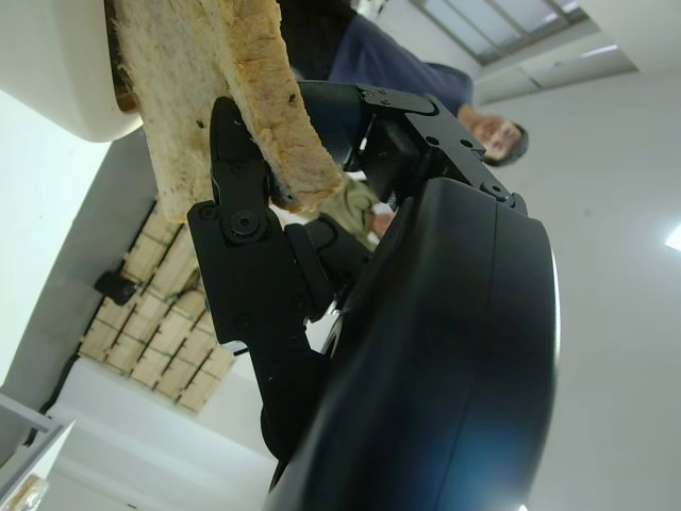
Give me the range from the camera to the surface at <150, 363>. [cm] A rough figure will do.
319 cm.
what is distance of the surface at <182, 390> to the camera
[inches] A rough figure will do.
130 in.
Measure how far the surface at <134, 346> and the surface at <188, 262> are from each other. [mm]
1063 mm.
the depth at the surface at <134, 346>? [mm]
3102 mm.
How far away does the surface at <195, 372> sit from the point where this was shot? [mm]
3253 mm.
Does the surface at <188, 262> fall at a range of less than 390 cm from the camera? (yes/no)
Yes.
